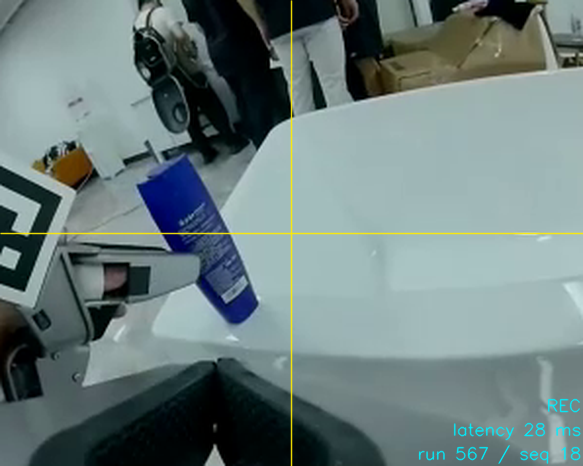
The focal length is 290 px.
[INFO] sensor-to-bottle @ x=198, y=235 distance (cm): 23.8
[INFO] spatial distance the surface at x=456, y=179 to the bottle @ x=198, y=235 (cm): 74.8
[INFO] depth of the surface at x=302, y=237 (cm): 65.7
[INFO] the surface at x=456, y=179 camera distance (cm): 76.1
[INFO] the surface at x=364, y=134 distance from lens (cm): 77.0
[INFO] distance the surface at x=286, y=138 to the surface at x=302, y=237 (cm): 27.7
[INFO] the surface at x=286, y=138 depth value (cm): 75.4
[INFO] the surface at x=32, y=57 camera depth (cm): 257.2
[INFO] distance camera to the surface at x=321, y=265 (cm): 69.0
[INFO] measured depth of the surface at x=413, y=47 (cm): 174.0
